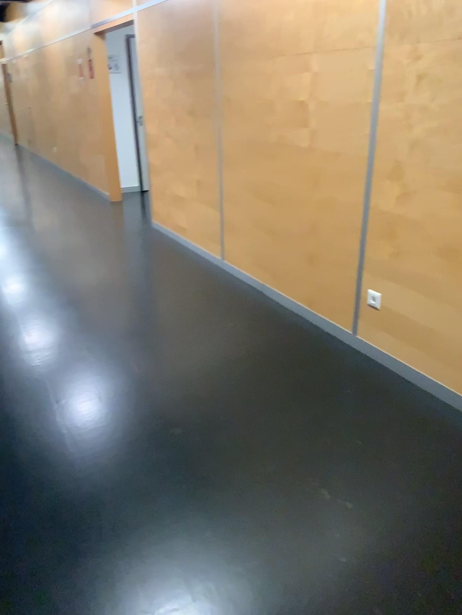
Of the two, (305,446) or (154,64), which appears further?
(154,64)

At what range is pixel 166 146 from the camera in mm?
4734

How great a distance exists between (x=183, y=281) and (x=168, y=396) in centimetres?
164

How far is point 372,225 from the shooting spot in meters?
2.61

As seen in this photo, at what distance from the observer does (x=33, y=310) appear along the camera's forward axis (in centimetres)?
356

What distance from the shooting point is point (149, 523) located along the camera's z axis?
5.84 feet

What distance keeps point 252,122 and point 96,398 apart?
2045mm

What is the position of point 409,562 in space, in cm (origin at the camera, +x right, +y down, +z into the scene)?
(57, 83, 162)

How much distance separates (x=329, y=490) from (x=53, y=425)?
1259 millimetres

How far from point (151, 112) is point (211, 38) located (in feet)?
4.51

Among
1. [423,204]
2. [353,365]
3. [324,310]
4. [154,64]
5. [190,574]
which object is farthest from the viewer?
[154,64]

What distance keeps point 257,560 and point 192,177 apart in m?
3.34

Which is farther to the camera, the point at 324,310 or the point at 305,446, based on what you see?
the point at 324,310

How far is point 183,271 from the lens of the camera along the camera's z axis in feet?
14.0

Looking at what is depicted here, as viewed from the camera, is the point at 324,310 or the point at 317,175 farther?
the point at 324,310

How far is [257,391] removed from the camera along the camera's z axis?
100 inches

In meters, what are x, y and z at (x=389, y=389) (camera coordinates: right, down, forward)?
(0.80, 0.44, 2.54)

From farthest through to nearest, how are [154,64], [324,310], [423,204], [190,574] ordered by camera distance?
1. [154,64]
2. [324,310]
3. [423,204]
4. [190,574]

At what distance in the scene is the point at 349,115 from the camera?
260 cm

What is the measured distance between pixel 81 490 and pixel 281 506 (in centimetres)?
76

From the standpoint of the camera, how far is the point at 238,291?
3838 mm

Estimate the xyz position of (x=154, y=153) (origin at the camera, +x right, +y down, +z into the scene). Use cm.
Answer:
(-74, -144, 497)

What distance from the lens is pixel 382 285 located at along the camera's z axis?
8.65 ft
